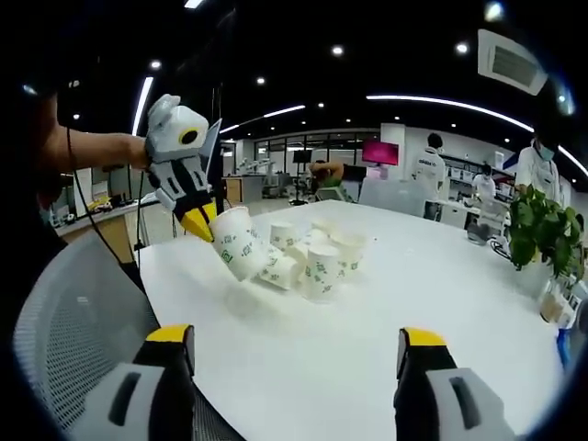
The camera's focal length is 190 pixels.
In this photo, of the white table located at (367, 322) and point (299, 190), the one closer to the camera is the white table located at (367, 322).
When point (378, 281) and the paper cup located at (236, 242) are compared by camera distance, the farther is point (378, 281).
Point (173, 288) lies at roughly 31cm from the camera.
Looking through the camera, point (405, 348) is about 7cm away.
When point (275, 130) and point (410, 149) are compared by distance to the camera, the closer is point (410, 149).
